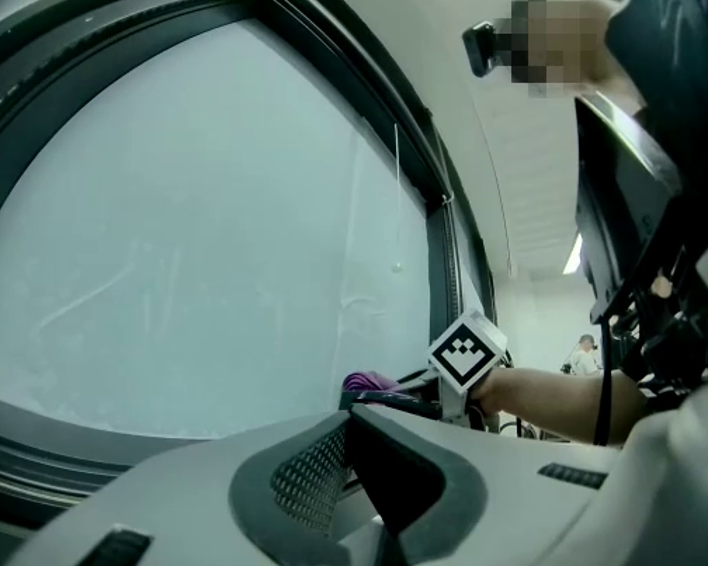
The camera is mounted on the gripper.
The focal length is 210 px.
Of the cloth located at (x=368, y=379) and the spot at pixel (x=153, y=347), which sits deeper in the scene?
That's the cloth located at (x=368, y=379).
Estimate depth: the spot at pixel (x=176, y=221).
16.1 cm or so.
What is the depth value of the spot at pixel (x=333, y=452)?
7.8 cm, roughly.
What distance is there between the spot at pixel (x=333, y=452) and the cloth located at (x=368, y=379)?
About 22.0 cm, straight-line.
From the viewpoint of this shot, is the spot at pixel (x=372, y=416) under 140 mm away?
Yes.
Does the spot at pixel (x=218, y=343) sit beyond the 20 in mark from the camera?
No.
